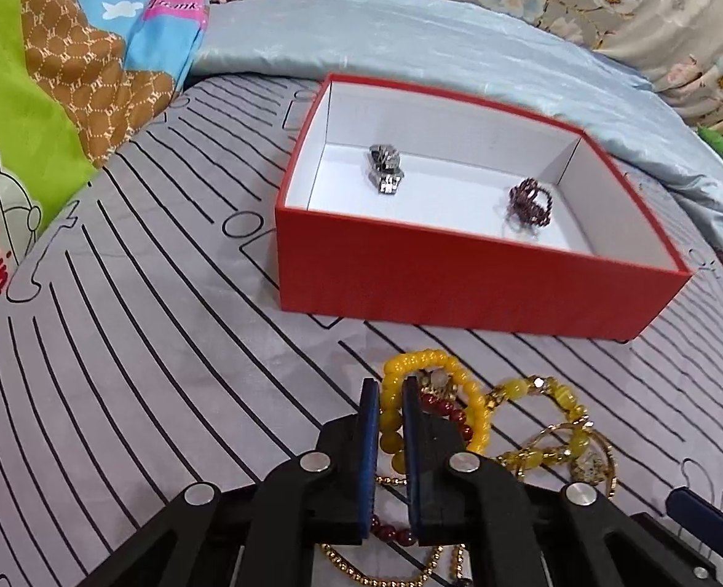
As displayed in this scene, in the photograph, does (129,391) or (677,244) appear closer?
(129,391)

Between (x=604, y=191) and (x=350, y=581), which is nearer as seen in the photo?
(x=350, y=581)

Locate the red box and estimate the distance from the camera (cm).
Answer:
[451,291], 17.2 cm

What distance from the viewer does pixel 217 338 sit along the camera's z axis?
17.5 centimetres

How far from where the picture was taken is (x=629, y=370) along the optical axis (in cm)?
19.2

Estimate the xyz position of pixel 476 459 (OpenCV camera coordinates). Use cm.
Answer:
(2.4, 3.6, 7.2)

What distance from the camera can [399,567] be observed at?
119mm

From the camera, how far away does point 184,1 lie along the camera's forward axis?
0.423m

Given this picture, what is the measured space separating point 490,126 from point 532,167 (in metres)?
0.059

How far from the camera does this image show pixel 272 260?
0.694ft

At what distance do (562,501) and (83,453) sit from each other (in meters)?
0.181

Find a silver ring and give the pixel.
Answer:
[387,168]

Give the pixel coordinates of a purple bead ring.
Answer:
[528,202]

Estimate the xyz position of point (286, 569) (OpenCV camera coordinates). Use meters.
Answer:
(-0.012, 0.041, 0.045)

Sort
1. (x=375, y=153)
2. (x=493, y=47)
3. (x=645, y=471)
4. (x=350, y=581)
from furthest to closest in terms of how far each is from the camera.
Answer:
(x=493, y=47) > (x=375, y=153) > (x=645, y=471) > (x=350, y=581)

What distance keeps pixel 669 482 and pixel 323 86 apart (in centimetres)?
34.2

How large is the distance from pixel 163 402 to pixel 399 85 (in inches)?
10.53

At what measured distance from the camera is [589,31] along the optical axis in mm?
834

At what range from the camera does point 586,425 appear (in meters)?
0.162

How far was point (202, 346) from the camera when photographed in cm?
17.1
